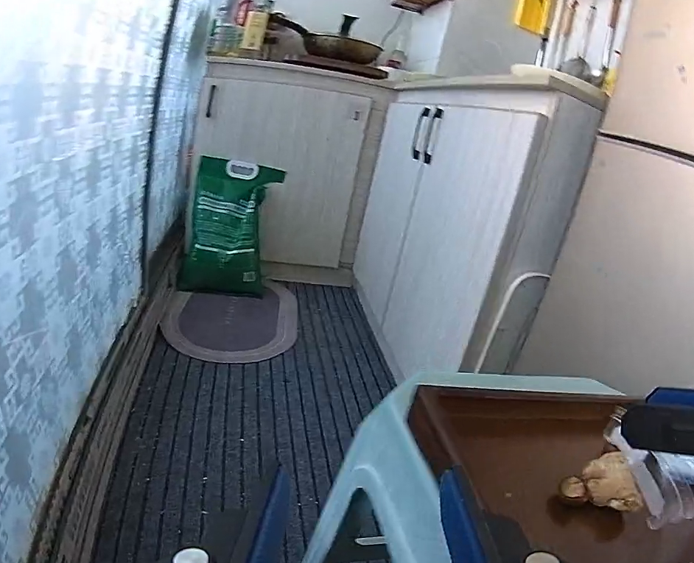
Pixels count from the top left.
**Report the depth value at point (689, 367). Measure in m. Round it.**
0.36

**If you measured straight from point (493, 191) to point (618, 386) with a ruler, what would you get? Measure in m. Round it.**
0.36

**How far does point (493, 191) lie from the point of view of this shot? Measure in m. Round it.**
0.69

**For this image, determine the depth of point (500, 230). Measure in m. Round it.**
0.66

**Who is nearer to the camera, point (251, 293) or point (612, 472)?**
point (612, 472)

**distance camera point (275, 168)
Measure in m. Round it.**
1.39

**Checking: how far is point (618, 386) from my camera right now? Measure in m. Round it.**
0.46

